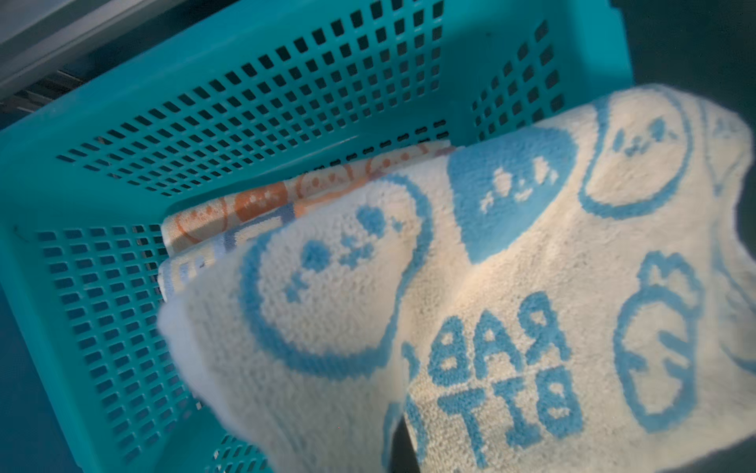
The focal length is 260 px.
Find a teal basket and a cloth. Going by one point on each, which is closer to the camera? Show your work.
Teal basket: at (289, 87), depth: about 16.1 cm
Cloth: at (201, 222), depth: about 22.7 cm
Compare the depths: 16.1 < 22.7
Closer to the camera: teal basket
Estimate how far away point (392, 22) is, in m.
0.14
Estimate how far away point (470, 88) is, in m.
0.18
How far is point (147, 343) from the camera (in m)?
0.22
